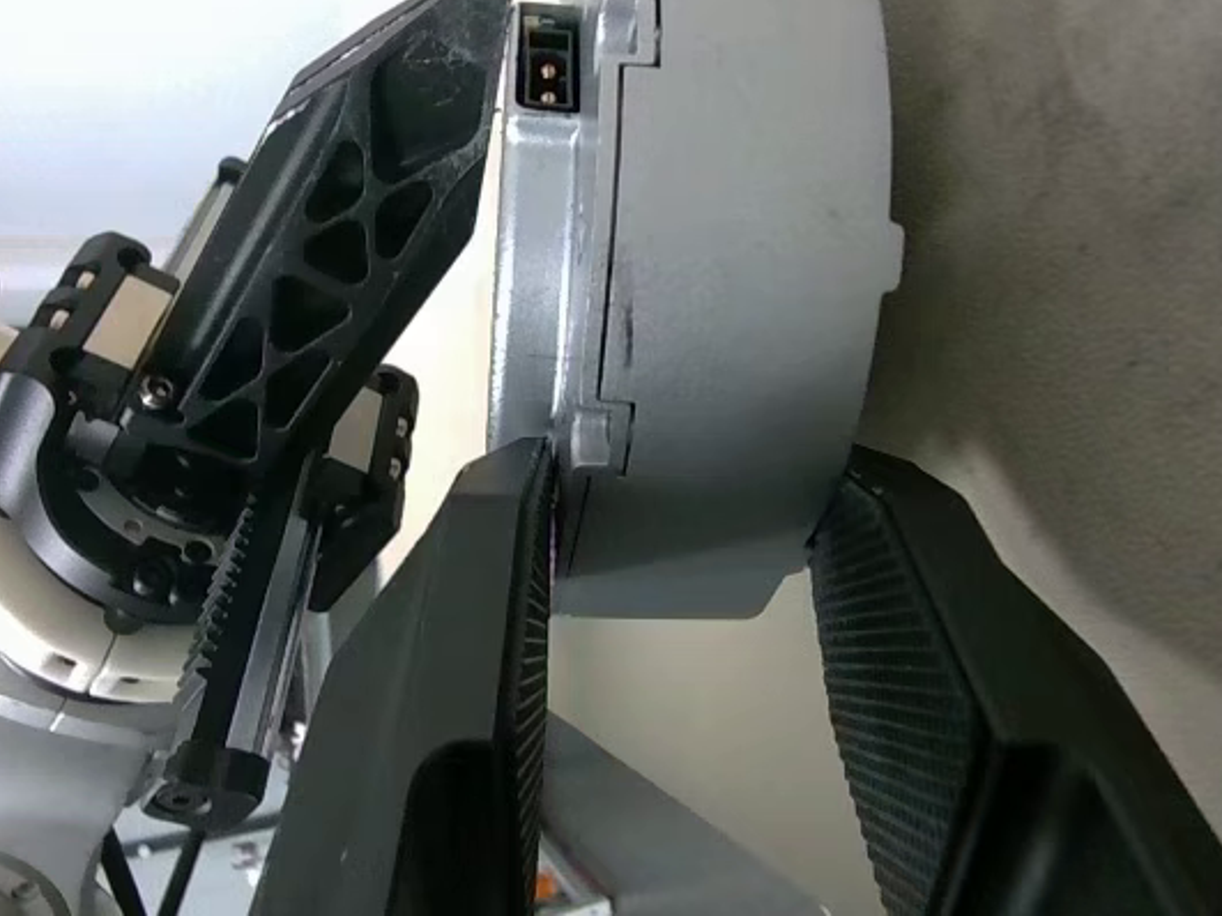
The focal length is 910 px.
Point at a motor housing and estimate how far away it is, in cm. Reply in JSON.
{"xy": [744, 272], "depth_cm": 7.7}
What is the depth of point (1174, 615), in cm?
7.8
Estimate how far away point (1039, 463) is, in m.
0.089
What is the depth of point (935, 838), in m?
0.064
